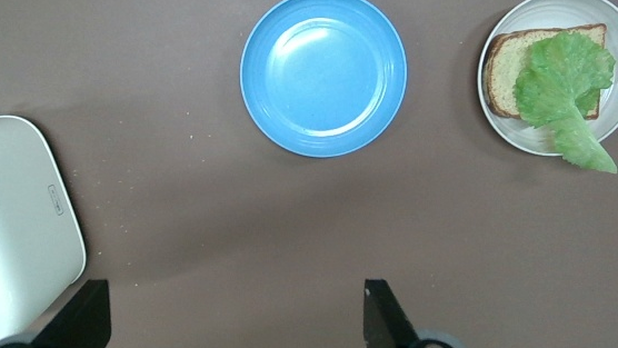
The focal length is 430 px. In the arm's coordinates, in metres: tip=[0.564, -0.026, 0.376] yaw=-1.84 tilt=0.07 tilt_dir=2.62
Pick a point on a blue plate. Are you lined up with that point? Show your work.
Blue plate: pixel (322, 67)
Where the gripper would land: (262, 129)
Error right in the image: about 0.074 m
Error up in the image: about 0.073 m
Image right, in the arm's axes = (cos(yaw), sin(yaw)) = (cos(-1.84), sin(-1.84)) = (-0.266, -0.964)
Image up, in the arm's axes = (-sin(yaw), cos(yaw)) = (0.964, -0.266)
Move = error right * image right + error up * image up = 0.074 * (-0.266, -0.964) + 0.073 * (0.964, -0.266) = (0.051, -0.091) m
New position = tip + move = (0.564, -0.026) + (0.051, -0.091) = (0.615, -0.117) m
Distance to move = sqrt(0.051^2 + (-0.091)^2) = 0.104 m
Lined up (within 0.02 m)? 0.104 >= 0.02, so no
